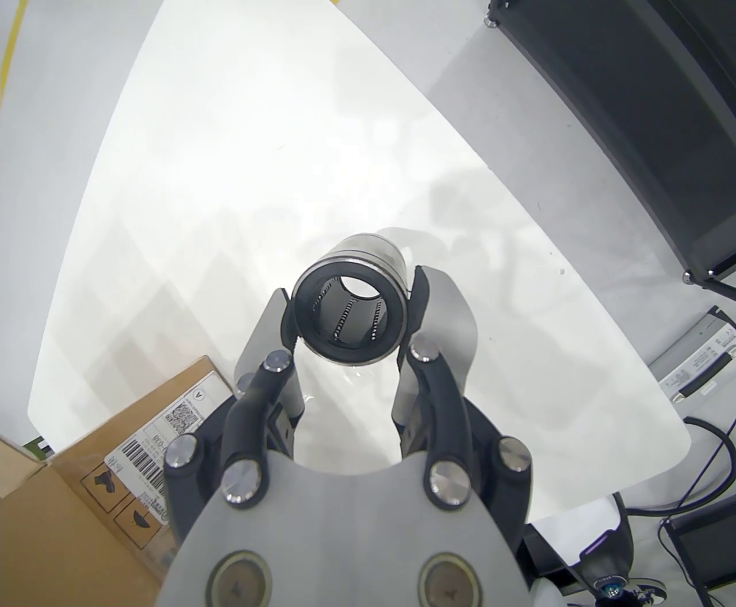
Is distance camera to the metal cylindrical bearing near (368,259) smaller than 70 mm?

no

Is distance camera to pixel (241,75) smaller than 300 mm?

yes

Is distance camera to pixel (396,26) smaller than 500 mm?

no

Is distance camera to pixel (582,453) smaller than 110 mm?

no

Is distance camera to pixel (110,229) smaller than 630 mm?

yes

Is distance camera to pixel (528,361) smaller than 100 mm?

no

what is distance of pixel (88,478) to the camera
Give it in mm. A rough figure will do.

189 mm

